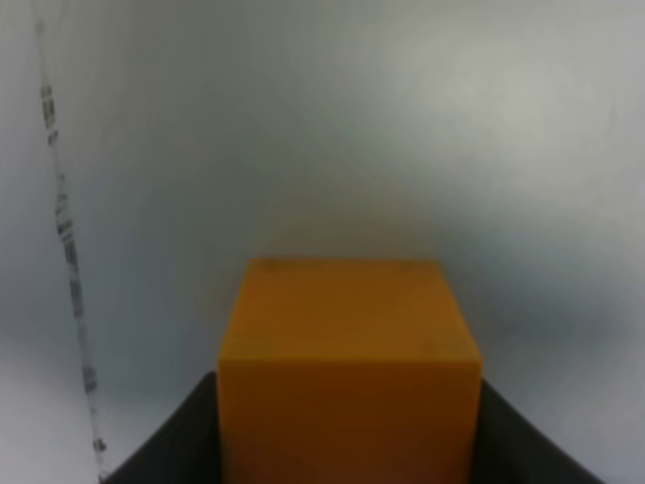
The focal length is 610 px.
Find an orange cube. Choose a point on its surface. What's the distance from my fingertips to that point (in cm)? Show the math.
Where the fingertips would meet: pixel (345, 394), depth: about 12.4 cm
Orange cube: pixel (348, 364), depth: about 9.4 cm
Forward = object depth - fingertip depth = 9.4 - 12.4 = -3.0 cm
Right of the fingertips: about 0.0 cm
Down from the fingertips: about -1.2 cm
Straight-line distance = sqrt(forward^2 + right^2 + down^2) = sqrt((-3.0)^2 + 0.0^2 + (-1.2)^2) = 3.2 cm
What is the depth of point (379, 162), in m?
0.124
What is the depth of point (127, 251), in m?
0.130
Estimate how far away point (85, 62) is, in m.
0.117
